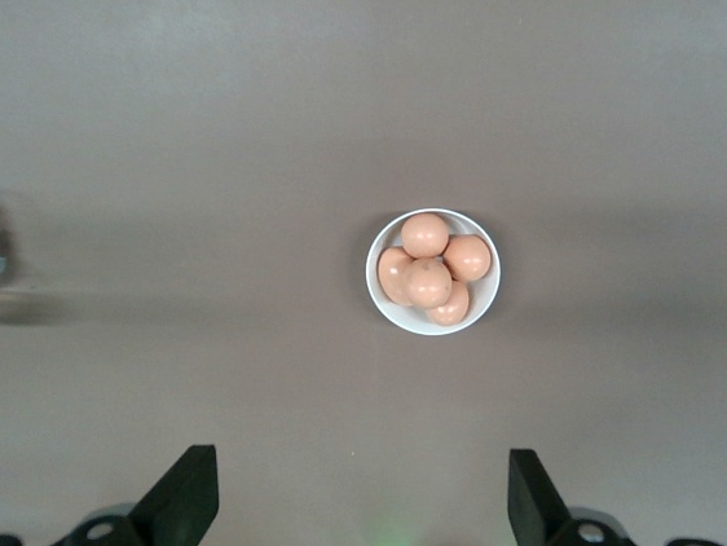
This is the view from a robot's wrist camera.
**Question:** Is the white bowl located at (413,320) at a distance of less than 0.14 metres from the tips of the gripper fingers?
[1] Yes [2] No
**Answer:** [2]

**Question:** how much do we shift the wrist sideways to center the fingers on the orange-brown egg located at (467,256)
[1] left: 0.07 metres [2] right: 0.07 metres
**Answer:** [2]

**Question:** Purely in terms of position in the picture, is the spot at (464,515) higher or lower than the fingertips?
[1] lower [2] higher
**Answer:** [1]

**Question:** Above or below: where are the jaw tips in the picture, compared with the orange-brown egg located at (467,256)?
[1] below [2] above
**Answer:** [1]

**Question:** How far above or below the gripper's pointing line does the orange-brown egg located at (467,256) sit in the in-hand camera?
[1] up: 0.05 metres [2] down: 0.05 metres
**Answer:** [1]

